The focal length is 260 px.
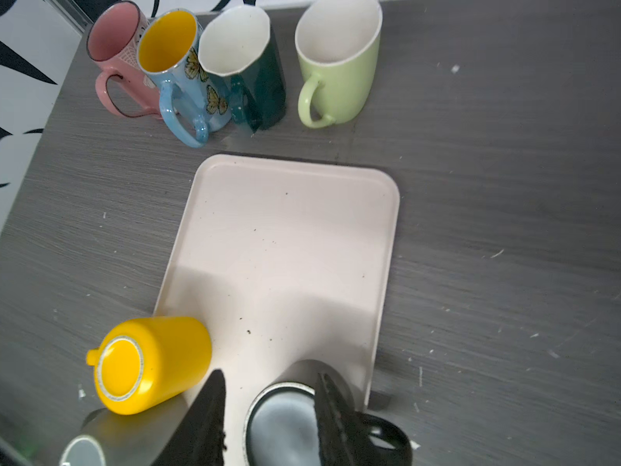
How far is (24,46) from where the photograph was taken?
17.76 inches

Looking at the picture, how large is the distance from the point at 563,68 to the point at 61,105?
31.14 inches

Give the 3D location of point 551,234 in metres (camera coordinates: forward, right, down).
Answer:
(0.290, 0.226, 0.002)

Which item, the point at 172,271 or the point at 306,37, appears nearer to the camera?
the point at 306,37

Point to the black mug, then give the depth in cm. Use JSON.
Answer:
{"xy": [280, 424], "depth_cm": 18.9}

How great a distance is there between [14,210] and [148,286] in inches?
14.26

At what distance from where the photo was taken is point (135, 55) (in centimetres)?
30.2

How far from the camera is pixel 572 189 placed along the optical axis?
0.977 feet

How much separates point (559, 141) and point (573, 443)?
0.258 m

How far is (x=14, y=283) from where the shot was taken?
0.378 m

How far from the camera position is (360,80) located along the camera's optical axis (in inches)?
11.09

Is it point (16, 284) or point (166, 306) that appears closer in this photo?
point (166, 306)

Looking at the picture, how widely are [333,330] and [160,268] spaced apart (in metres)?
0.249

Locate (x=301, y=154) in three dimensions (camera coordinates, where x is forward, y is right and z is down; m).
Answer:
(0.352, -0.016, -0.098)

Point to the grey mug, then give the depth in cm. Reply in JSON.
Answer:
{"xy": [125, 428], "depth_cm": 21.9}

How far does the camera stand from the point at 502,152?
1.036 ft

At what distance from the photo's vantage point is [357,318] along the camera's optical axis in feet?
0.954

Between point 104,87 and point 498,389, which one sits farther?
point 104,87

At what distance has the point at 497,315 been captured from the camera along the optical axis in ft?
0.914
